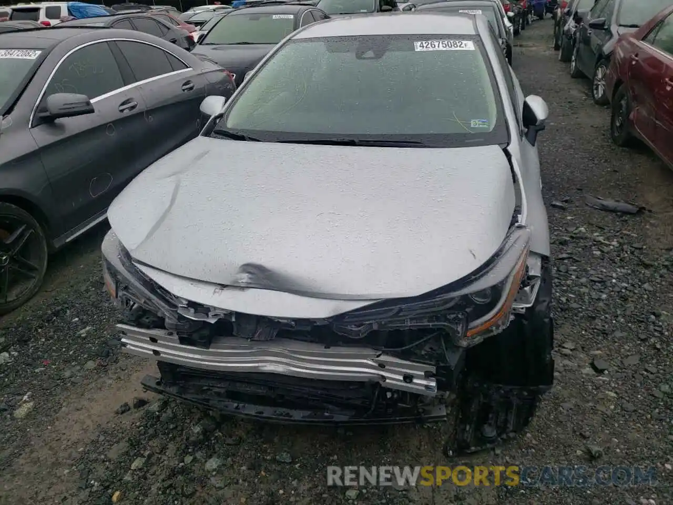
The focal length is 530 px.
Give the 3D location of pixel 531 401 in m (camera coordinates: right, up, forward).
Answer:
(0.91, -0.69, 2.48)

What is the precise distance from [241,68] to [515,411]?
20.2ft

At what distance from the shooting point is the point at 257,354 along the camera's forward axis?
206cm

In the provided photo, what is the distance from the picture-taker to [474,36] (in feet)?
11.0

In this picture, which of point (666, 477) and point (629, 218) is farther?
point (629, 218)

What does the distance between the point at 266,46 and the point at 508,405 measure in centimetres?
663

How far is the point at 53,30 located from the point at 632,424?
5.15 metres

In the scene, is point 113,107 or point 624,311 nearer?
point 624,311

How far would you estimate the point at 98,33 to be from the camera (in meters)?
4.48

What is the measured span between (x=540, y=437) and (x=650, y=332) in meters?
1.18

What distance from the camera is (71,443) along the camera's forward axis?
2633mm

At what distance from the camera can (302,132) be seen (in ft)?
9.80

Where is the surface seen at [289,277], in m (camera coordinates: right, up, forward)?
(-0.17, -0.09, 1.95)

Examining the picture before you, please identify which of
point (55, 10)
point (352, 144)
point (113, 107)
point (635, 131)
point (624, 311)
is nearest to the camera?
point (352, 144)

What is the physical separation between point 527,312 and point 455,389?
0.48 meters

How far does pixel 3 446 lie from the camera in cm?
266

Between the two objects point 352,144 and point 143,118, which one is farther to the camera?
point 143,118

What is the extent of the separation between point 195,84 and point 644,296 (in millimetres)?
4326

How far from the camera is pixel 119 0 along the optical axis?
86.0ft

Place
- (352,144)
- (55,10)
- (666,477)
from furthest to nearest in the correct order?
(55,10)
(352,144)
(666,477)

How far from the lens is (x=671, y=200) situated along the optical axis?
477 centimetres

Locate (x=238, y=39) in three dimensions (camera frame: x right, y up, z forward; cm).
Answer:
(-148, 322, 807)

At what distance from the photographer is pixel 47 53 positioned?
4.02 meters
